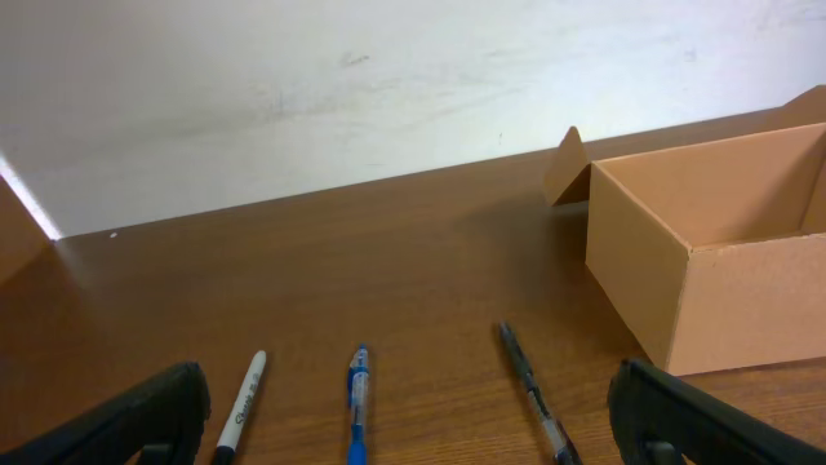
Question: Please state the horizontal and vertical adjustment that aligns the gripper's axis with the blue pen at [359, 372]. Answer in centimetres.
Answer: 3.9 centimetres left, then 15.5 centimetres down

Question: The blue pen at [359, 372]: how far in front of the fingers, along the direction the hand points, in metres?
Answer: 0.160 metres

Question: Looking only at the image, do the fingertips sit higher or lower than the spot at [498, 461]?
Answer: higher

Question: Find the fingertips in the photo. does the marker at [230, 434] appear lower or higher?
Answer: lower

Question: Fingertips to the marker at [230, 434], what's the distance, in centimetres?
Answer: 24.1 centimetres

